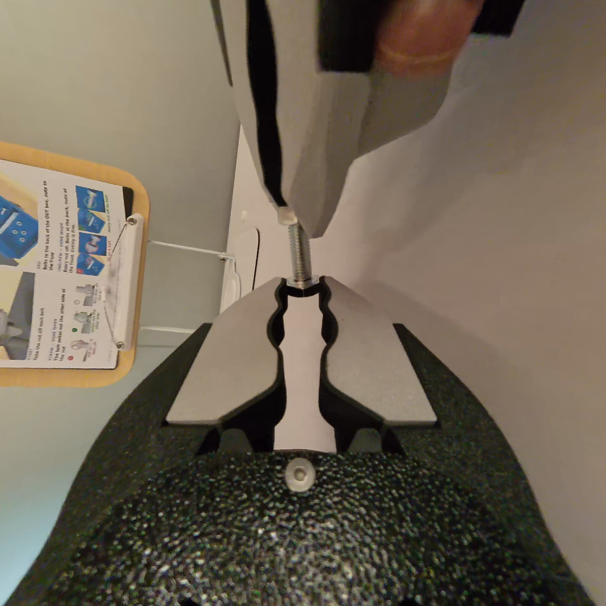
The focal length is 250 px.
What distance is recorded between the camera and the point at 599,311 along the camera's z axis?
0.268 feet

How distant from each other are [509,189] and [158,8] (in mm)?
683

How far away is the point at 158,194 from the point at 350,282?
1.513ft

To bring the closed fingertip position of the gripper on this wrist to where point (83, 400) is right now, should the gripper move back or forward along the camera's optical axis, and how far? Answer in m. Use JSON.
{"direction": "forward", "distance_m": 0.304}

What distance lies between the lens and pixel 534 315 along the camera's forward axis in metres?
0.096

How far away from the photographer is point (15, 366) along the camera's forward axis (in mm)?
355

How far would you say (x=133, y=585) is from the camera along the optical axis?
3.7 centimetres

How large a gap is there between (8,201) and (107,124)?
0.661 feet

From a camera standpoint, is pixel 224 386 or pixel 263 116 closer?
pixel 224 386

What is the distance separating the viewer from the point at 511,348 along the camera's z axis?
3.97 inches

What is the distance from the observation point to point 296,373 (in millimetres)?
240

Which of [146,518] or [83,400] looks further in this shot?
[83,400]

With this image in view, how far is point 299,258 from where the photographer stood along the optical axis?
0.378ft

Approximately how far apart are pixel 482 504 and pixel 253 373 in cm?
5.9

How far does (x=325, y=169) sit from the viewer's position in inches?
3.00

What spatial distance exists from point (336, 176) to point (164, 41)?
0.635m

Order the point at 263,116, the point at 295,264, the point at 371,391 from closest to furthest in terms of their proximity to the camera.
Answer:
the point at 371,391 < the point at 263,116 < the point at 295,264

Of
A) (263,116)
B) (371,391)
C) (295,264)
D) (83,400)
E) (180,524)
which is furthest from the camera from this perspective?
(83,400)

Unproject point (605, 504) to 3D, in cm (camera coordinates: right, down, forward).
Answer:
(9.2, 6.1, 7.7)

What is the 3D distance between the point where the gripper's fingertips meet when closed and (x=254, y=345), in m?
0.065

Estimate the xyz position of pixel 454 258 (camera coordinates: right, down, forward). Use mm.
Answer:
(74, -22, 123)

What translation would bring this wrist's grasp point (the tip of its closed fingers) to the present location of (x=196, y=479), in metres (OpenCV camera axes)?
(-0.020, 0.044, -0.095)

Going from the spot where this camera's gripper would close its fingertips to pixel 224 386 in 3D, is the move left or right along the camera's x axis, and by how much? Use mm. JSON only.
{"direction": "left", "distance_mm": 22}

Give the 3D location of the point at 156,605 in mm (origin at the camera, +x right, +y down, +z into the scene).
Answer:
(-21, 43, 36)

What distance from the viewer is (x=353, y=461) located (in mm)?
52

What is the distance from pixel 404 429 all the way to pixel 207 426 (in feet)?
0.158

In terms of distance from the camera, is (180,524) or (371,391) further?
(371,391)
